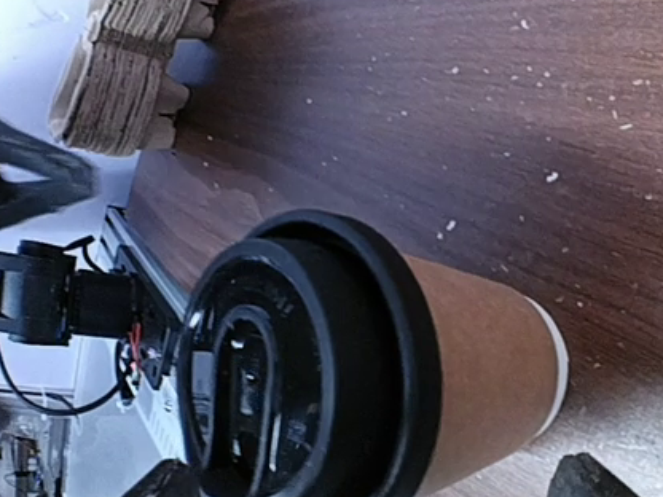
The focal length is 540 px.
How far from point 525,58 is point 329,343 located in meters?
0.156

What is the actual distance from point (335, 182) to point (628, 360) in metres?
0.181

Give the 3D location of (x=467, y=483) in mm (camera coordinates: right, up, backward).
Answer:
(53, -94, -197)

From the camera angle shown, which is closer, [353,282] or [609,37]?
[353,282]

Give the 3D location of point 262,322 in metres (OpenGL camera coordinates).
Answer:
(-0.016, -0.017, -0.124)

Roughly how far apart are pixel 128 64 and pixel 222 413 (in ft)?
1.272

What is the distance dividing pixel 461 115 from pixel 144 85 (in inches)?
12.75

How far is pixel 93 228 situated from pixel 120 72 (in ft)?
0.999

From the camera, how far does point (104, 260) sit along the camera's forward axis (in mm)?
642

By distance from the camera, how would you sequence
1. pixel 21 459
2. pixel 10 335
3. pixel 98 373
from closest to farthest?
pixel 10 335, pixel 98 373, pixel 21 459

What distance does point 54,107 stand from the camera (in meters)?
0.461

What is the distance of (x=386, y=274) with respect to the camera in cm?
11.4

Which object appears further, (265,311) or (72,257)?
(72,257)

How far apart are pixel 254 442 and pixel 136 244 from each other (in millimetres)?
469

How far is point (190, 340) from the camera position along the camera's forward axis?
14.8cm

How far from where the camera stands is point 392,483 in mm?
106

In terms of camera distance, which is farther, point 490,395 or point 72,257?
point 72,257

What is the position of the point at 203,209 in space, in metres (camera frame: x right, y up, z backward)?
(-0.102, 0.030, -0.422)

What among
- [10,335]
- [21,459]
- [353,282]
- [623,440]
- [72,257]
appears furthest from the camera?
[21,459]

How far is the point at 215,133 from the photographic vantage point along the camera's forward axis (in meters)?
0.428

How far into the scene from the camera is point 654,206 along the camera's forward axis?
0.154 metres

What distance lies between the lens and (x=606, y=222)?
167 millimetres

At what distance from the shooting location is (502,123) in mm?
207
